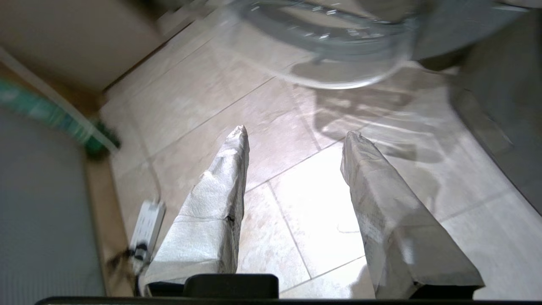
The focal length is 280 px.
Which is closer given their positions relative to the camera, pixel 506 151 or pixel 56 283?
pixel 506 151

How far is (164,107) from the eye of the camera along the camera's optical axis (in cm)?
119.0

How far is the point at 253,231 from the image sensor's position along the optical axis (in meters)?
0.92

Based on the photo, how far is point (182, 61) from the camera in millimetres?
1216

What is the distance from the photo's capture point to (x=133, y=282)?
1.01 meters

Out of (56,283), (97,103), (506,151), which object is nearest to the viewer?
(506,151)

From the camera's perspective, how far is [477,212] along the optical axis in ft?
2.22

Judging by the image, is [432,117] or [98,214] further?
[98,214]

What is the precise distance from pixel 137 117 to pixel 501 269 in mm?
1383

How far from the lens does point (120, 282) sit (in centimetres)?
98.8

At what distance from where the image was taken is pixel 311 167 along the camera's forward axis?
2.890 feet

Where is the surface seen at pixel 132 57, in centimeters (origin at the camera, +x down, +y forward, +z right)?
(-43.2, 119.1, -60.3)

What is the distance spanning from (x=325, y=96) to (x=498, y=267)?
635mm

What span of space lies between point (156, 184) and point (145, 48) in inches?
23.00

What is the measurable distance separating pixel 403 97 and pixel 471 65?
0.26 m

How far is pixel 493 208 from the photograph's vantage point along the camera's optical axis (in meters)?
0.67

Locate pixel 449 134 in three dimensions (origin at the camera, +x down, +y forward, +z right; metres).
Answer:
(-0.060, 0.735, 0.478)
